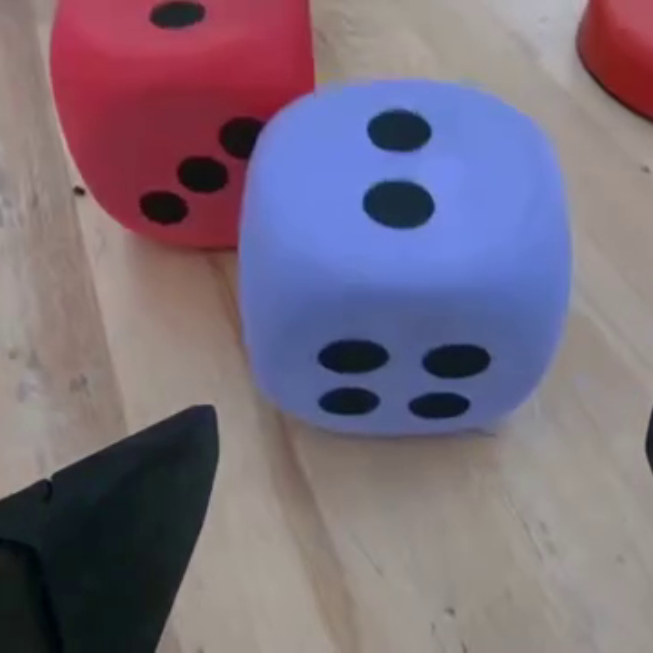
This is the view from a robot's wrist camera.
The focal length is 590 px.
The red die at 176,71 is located 0.128 meters from the end effector's fingertips.
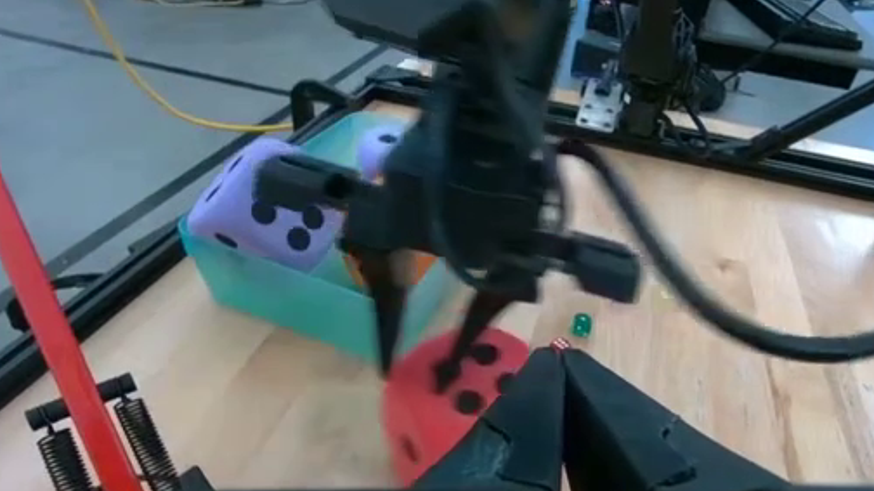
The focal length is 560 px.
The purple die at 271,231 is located 0.315 meters from the end effector's fingertips.
